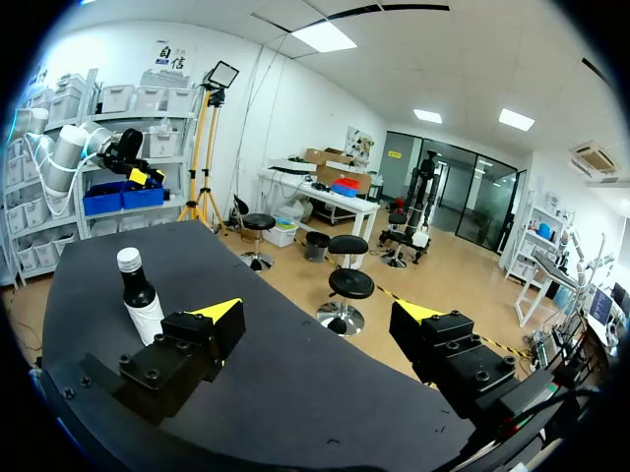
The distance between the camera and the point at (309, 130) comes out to 3.21 m.
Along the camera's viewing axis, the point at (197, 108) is 1.44 m out.
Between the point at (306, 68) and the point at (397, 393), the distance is 3.76 m.
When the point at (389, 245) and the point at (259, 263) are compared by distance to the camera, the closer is the point at (259, 263).
